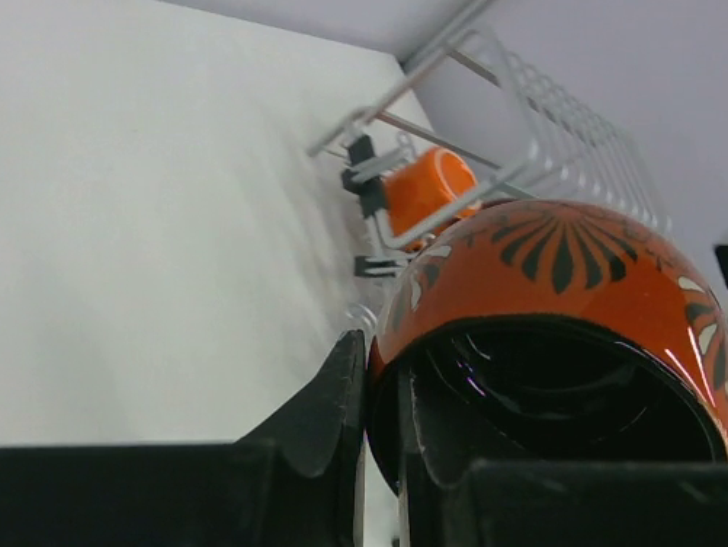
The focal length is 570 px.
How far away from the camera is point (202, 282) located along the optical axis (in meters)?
0.473

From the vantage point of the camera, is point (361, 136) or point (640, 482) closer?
point (640, 482)

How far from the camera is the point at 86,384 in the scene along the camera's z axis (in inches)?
14.75

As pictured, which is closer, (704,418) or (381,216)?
(704,418)

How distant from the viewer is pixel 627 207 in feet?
1.881

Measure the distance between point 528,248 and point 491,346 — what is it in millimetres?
49

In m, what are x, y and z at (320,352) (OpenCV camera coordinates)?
(-0.040, 0.073, 0.526)

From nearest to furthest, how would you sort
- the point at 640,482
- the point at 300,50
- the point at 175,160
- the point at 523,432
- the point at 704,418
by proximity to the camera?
1. the point at 640,482
2. the point at 704,418
3. the point at 523,432
4. the point at 175,160
5. the point at 300,50

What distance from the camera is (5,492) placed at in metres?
0.033

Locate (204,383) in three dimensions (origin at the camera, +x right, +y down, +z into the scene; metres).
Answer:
(-0.121, 0.083, 0.433)

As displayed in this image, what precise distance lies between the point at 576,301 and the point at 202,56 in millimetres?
592

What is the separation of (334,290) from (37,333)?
10.87 inches

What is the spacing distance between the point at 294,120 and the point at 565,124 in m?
0.302

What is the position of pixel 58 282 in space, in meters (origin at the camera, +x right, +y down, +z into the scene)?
(-0.210, 0.006, 0.393)

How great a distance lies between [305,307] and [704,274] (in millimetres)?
547

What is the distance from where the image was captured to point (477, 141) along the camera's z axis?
0.919m

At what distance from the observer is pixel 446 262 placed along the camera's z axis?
11.7cm

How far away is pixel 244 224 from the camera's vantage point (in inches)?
20.99

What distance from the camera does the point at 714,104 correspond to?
702 mm

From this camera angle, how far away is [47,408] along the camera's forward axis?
1.161 ft

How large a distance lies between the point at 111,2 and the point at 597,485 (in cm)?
63.6

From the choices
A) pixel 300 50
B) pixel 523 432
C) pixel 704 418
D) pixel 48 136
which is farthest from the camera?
pixel 300 50

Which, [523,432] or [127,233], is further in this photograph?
[127,233]
